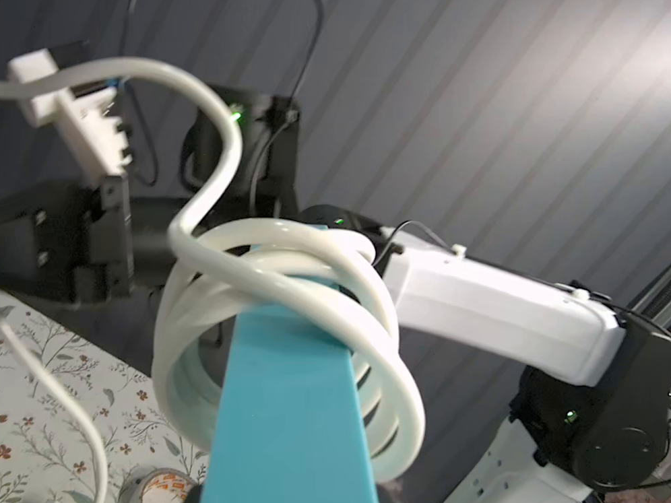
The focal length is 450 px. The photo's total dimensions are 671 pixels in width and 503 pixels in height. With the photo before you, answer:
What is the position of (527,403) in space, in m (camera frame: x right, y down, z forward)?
(0.162, 0.122, 0.411)

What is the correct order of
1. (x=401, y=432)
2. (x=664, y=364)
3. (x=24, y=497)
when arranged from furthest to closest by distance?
(x=24, y=497) > (x=664, y=364) > (x=401, y=432)

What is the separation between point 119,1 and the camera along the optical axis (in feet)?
1.727

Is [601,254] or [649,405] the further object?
[601,254]

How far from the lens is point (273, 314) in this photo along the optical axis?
12.2 centimetres

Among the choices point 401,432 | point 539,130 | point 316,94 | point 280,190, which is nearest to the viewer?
point 401,432

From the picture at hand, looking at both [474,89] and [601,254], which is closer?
[474,89]

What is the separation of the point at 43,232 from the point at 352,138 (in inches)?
17.29

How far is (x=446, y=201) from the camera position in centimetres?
64.9

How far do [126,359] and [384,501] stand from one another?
2.243 ft

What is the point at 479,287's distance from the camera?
0.327 meters

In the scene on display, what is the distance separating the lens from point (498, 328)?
33.8 cm

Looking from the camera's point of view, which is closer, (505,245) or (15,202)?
(15,202)

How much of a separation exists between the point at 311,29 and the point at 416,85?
148 millimetres

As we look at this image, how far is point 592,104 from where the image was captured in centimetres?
62.9

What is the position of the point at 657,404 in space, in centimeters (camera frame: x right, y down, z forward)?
(22.4, 10.1, 34.8)

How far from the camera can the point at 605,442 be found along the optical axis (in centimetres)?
35.3

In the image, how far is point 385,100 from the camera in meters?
0.597

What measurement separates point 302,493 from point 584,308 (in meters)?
0.326

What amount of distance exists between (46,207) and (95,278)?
0.148 ft

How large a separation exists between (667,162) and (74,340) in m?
0.843

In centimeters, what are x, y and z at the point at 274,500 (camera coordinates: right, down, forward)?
(-1.0, 3.7, 7.2)

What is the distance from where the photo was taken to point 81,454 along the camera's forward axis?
1.566 ft
